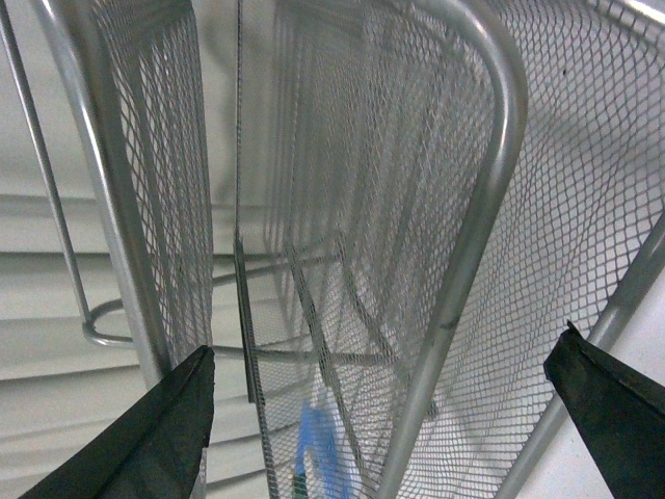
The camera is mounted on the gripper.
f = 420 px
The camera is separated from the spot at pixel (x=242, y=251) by 44.1 centimeters.
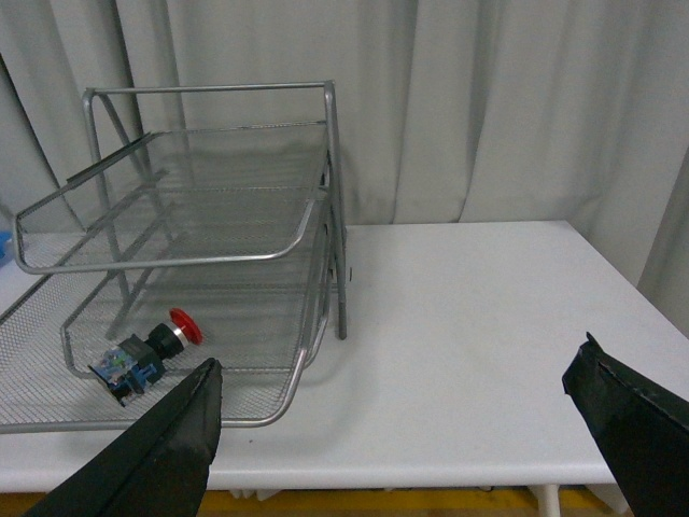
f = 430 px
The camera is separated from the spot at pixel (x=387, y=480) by 35.6 centimeters.
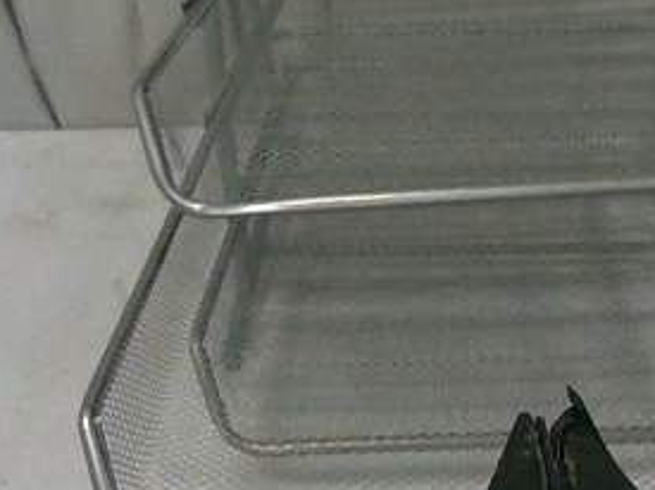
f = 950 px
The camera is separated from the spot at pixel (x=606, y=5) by 65.9 centimeters.
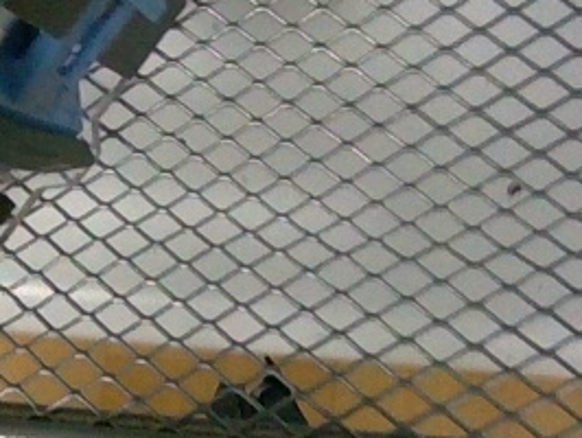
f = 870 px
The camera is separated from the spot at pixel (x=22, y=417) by 8.2 centimeters.
